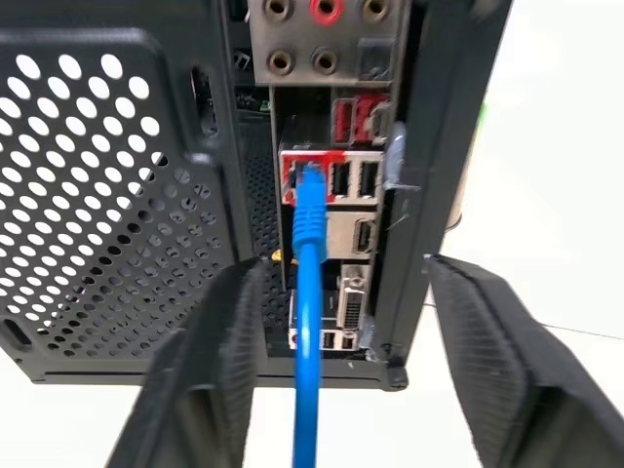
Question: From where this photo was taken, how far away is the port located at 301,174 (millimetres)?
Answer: Looks like 118 mm.

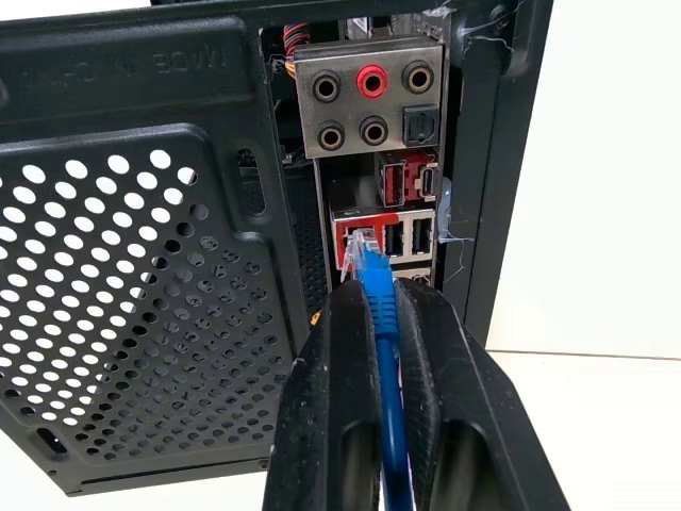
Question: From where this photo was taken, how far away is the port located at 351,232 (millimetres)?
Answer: Looks like 128 mm.

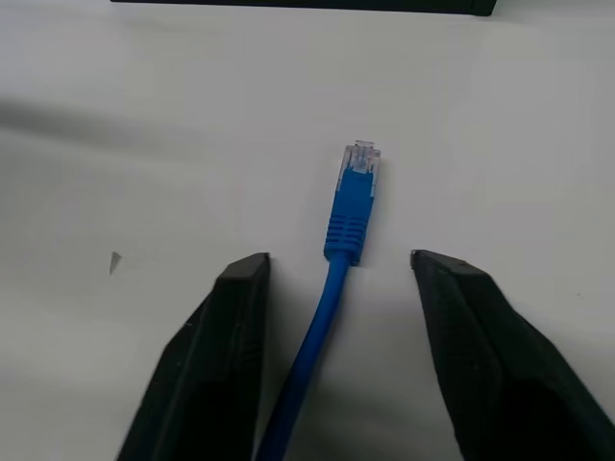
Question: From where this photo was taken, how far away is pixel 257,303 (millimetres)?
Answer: Looks like 87 mm.

